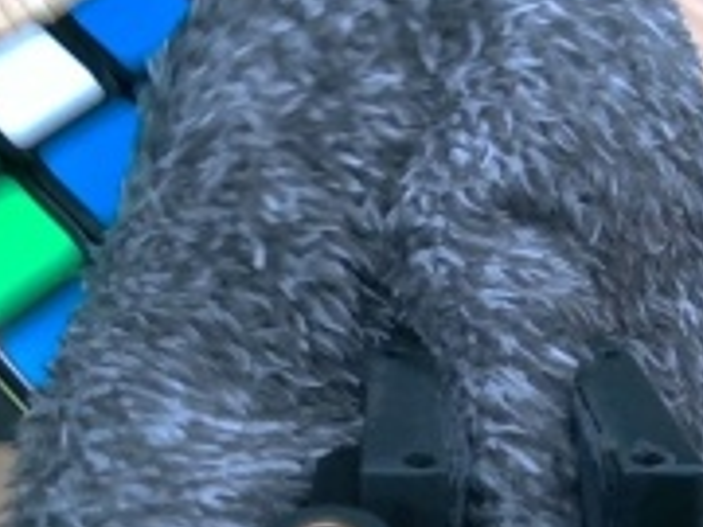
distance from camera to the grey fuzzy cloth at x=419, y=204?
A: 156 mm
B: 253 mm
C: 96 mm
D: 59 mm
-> C
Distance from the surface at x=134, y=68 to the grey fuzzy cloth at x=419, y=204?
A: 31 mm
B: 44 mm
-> B
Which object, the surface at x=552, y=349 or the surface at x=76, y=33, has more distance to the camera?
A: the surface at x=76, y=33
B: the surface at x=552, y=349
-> A
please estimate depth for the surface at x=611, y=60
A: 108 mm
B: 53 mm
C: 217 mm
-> A
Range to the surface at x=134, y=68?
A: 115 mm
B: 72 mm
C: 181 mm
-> A
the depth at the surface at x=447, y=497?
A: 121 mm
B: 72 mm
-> B
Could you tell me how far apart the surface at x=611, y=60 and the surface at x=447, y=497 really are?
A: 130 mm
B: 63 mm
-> B
